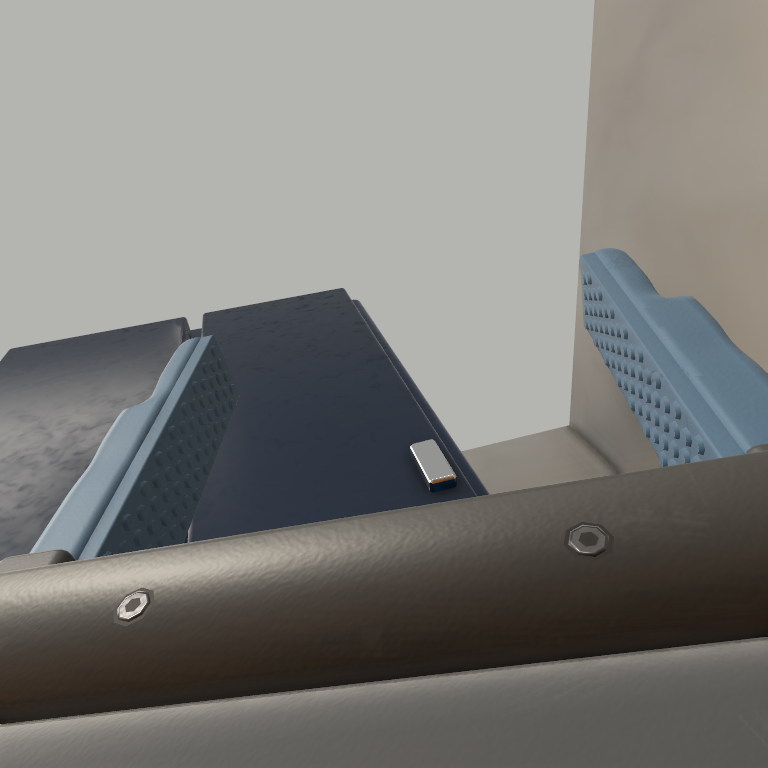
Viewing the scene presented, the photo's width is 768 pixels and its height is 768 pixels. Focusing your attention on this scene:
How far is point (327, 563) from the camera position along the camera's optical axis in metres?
0.06

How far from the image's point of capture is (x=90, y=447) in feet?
3.24

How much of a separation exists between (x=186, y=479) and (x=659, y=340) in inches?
3.90

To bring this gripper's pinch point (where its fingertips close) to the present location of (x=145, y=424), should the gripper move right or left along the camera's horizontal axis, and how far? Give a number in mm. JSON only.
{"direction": "left", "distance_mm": 54}

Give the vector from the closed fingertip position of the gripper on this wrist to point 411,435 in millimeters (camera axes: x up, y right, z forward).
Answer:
(-97, 41, 765)

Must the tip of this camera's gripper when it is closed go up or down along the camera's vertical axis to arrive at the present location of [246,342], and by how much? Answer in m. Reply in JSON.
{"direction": "up", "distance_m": 0.081}

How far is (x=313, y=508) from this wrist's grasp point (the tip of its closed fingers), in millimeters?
668

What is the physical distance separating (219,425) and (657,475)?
0.11 metres

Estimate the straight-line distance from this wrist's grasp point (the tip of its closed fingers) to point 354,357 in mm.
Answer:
1042

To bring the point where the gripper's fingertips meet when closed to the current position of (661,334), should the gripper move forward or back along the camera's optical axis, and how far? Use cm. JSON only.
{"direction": "back", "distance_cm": 4.8}

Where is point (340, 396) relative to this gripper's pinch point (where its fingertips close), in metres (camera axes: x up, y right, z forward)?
(-0.037, -0.083, 0.901)

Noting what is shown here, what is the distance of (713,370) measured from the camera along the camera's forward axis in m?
0.09

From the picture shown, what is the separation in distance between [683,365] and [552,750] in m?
0.07

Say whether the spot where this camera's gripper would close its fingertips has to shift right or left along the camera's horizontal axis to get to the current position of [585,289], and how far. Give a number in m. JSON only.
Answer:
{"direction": "right", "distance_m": 0.046}

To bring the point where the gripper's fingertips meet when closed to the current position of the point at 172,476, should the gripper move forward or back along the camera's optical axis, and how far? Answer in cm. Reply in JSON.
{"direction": "back", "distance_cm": 3.3}

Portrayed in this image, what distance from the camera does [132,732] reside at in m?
0.05

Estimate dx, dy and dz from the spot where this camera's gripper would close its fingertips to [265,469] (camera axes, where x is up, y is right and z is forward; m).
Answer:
(-0.145, -0.184, 0.725)

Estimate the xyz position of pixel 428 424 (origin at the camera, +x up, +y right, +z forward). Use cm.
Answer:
(-6.6, 7.3, 94.1)

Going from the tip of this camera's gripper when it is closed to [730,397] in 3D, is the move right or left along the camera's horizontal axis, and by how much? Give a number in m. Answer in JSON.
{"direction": "right", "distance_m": 0.049}

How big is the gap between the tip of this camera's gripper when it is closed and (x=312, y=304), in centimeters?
137.3
